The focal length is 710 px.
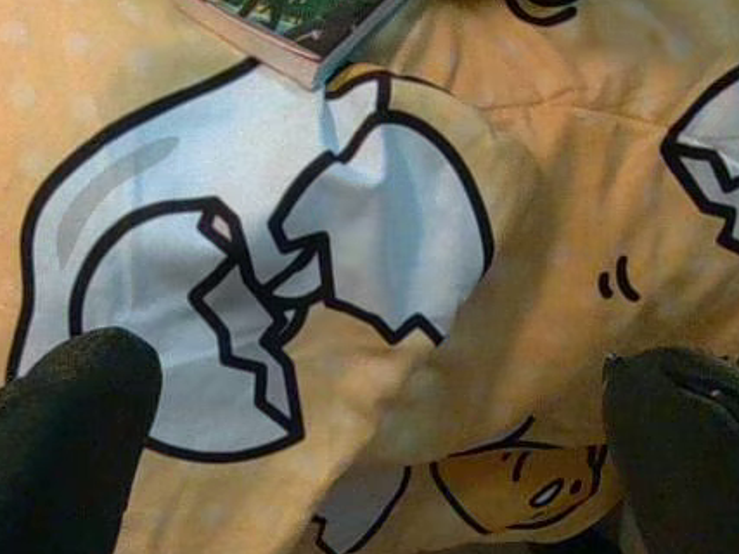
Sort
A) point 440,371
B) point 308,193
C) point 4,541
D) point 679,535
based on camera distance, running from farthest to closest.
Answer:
point 440,371, point 308,193, point 679,535, point 4,541

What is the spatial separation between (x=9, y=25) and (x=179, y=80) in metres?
0.07

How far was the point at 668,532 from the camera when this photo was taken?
0.08 metres

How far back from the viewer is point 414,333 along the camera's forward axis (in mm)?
316

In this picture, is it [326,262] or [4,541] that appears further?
[326,262]

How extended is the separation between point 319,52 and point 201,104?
0.05 m

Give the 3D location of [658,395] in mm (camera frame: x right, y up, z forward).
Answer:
(37, -15, 91)

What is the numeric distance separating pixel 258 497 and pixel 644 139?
0.817ft

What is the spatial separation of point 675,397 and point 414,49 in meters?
0.26

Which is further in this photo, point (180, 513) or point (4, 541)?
point (180, 513)

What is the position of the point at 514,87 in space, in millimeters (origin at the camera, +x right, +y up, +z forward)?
(66, 86, 332)

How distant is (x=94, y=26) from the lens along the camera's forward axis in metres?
0.29

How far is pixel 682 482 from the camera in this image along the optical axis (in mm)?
83

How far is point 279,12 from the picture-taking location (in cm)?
30.2

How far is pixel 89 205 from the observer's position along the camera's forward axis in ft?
0.90

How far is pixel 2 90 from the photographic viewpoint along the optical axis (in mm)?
276

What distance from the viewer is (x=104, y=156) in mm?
274

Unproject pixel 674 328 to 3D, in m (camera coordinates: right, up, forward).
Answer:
(0.163, -0.028, 0.389)

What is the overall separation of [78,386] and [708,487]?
0.07 meters

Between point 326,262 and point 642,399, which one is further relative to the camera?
point 326,262

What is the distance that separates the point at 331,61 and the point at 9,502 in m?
0.26

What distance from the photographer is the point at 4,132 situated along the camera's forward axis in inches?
10.83

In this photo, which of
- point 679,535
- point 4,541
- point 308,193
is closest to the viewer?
point 4,541
